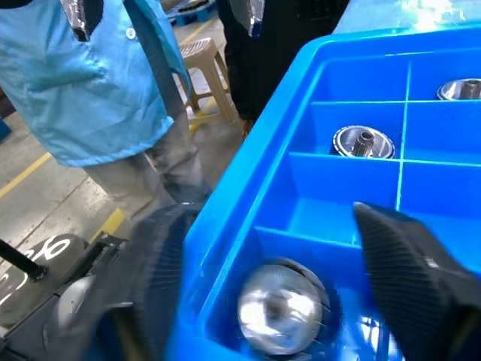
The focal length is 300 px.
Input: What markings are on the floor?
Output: The floor has yellow painted lines on it.
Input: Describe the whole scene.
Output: A bright plastic bin split into compartments holds a few round, shiny metal parts, with dark gripper fingers blurred in front of it. Behind it, people stand on a grey floor with painted lines, and a plastic stool is nearby. It looks like a workshop or factory.
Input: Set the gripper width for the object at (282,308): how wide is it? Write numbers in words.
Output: Three centimetres
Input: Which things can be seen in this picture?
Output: Divided bin, round metal parts, stool, people, gripper
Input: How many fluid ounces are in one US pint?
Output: There are 16 US fluid ounces in one US pint.
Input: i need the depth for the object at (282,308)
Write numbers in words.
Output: Ten centimetres
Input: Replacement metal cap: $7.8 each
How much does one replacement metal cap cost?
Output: $7.8
